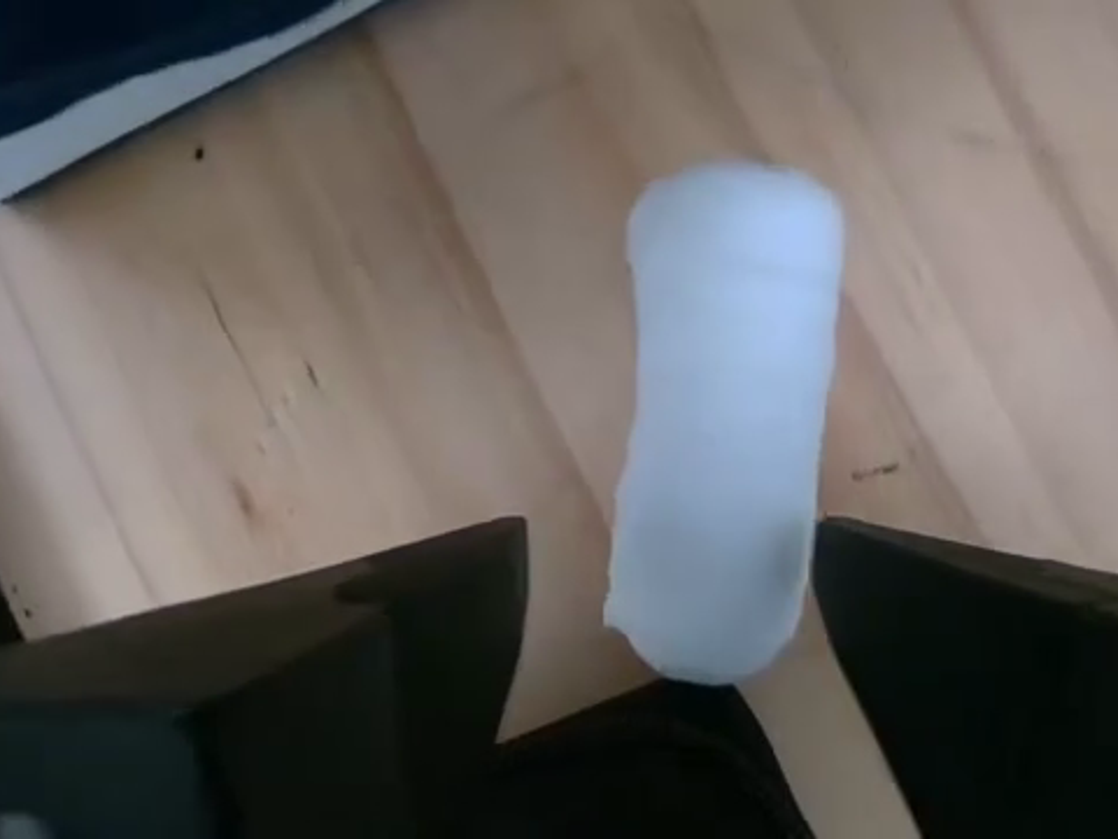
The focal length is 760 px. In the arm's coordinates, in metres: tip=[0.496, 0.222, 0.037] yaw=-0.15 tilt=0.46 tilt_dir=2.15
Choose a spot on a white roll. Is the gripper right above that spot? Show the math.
White roll: at (725, 420)
Where the gripper would land: (681, 555)
Offset right in the image ≈ 0.006 m
Offset up in the image ≈ 0.020 m
Image right, in the arm's axes = (cos(yaw), sin(yaw)) = (cos(-0.15), sin(-0.15)) = (0.989, -0.149)
Image up, in the arm's axes = (-sin(yaw), cos(yaw)) = (0.149, 0.989)
Move = offset right × image right + offset up × image up = 0.006 × (0.989, -0.149) + 0.020 × (0.149, 0.989) = (0.009, 0.019) m
Target = tip + move = (0.496, 0.222) + (0.009, 0.019) = (0.505, 0.241) m
Length of the move = √(0.009² + 0.019²) = 0.021 m
Lined up (within 0.02 m)? 0.021 ≥ 0.02, so no
